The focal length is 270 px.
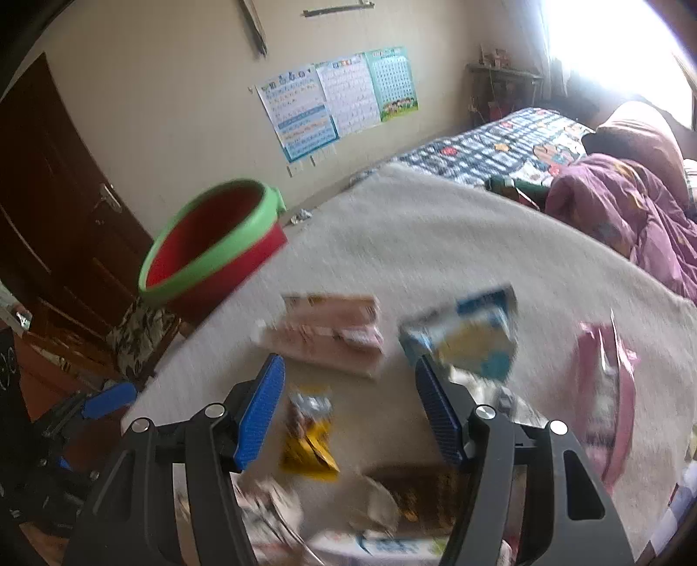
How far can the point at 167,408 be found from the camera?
0.22m

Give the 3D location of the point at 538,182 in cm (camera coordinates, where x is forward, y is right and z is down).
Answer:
(76.8, 71.9, -42.4)

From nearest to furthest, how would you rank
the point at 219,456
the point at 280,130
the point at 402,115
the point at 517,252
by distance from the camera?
the point at 219,456 < the point at 517,252 < the point at 280,130 < the point at 402,115

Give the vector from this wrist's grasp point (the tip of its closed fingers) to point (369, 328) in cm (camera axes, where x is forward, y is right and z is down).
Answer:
(7.6, 1.4, -1.0)

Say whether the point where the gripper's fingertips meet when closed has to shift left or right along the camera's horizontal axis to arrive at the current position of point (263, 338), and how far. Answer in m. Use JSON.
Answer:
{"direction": "left", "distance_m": 0.072}

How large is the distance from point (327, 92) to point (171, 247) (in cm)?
151.5

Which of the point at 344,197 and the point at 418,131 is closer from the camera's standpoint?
the point at 344,197

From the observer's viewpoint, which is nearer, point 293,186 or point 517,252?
point 517,252

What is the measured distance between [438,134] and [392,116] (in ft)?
1.85

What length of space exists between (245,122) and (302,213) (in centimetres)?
73.4

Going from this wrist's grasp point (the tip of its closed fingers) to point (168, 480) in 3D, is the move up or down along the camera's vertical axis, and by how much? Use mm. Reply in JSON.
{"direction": "down", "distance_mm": 17}

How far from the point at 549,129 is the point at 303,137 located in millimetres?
1515

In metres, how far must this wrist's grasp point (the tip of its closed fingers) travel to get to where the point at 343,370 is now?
0.08

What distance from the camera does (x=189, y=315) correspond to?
0.985 feet

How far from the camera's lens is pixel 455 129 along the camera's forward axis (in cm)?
202.7

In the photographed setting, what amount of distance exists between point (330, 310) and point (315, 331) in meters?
0.02

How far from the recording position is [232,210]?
16.26 inches

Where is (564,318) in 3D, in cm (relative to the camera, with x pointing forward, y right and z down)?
(17.7, 18.7, 2.1)

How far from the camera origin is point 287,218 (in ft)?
5.74

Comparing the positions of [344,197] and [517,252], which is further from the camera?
[344,197]

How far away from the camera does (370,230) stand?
29.3 centimetres

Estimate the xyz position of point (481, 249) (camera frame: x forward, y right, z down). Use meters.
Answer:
(0.240, 0.130, -0.044)

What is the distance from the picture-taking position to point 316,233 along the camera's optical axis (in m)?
0.31

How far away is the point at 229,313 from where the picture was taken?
0.892 feet

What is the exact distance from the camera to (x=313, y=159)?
1584 mm

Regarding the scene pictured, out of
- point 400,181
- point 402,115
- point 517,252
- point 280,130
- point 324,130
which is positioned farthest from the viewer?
point 402,115

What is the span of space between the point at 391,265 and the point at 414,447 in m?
0.17
